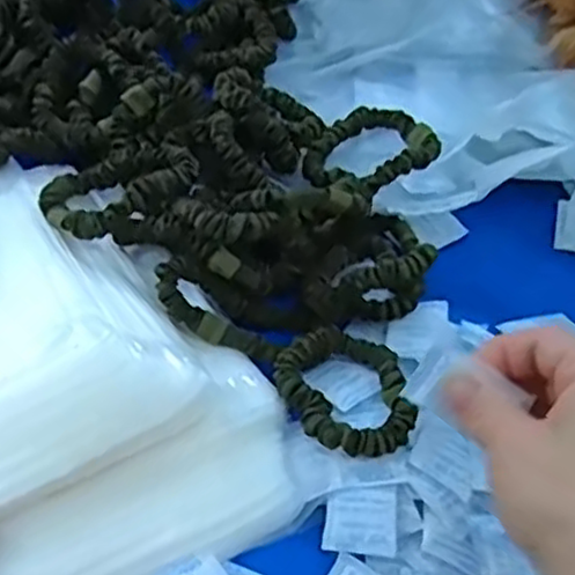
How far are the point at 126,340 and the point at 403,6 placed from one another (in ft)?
1.112

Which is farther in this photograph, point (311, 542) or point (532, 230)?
point (532, 230)

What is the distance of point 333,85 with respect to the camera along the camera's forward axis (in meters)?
0.553

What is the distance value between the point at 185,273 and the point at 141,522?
125mm

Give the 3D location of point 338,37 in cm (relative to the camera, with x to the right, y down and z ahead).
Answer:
(3.5, -16.9, 57.4)

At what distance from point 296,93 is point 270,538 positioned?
1.014 ft

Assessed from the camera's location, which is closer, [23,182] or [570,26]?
[23,182]

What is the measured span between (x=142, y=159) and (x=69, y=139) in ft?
0.183

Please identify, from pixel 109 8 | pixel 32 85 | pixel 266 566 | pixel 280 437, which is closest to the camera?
pixel 266 566

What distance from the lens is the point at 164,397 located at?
355 mm

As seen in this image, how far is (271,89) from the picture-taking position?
1.735ft

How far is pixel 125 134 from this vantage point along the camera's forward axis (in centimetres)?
46.1

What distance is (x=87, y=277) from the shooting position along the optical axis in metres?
0.410

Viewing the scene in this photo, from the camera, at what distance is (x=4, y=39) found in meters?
0.495

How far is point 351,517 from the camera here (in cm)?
35.8

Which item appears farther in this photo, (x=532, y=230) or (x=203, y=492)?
(x=532, y=230)

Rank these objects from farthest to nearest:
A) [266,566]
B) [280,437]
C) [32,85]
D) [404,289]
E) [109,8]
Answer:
[109,8]
[32,85]
[404,289]
[280,437]
[266,566]

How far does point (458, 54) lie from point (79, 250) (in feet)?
1.002

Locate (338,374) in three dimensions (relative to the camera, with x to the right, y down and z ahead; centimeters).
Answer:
(2.6, 4.4, 40.9)

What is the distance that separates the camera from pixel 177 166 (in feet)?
1.393

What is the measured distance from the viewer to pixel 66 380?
35.2 cm

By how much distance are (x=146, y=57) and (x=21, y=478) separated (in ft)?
0.975

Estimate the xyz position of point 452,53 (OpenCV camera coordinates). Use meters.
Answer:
(0.113, -0.158, 0.572)
